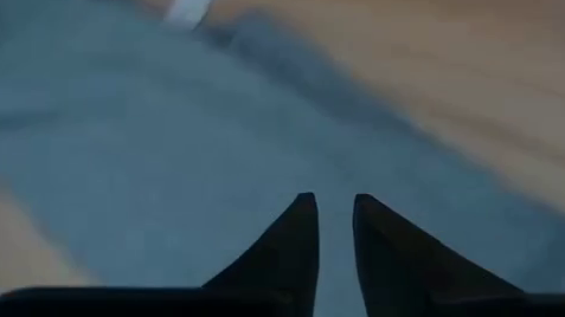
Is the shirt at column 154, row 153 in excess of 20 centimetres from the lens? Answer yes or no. Yes
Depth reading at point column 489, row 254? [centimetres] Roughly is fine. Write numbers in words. Nineteen centimetres
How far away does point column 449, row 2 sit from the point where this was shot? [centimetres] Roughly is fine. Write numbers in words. Twenty-two centimetres
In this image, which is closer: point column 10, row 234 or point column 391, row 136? Point column 391, row 136
